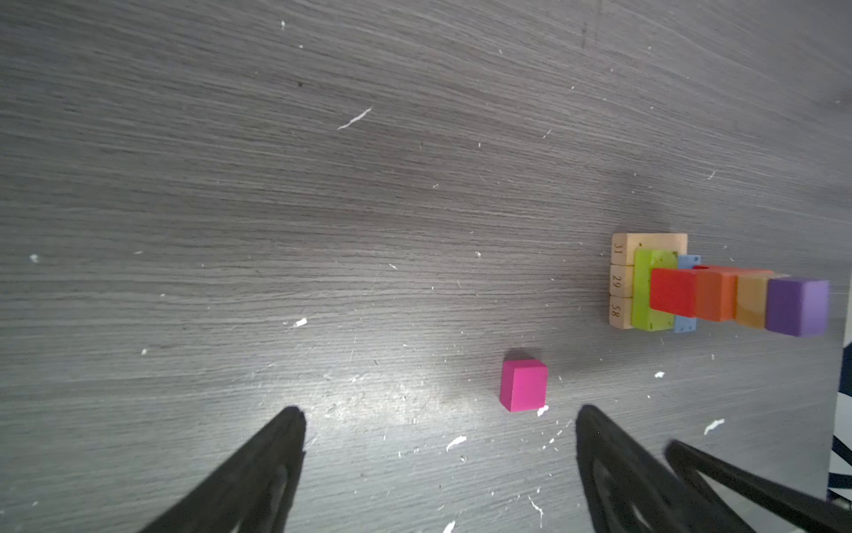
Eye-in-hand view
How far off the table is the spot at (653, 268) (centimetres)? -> 2.9
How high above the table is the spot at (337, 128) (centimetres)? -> 0.0
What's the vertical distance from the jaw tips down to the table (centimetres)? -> 10.0
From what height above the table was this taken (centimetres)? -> 18.6
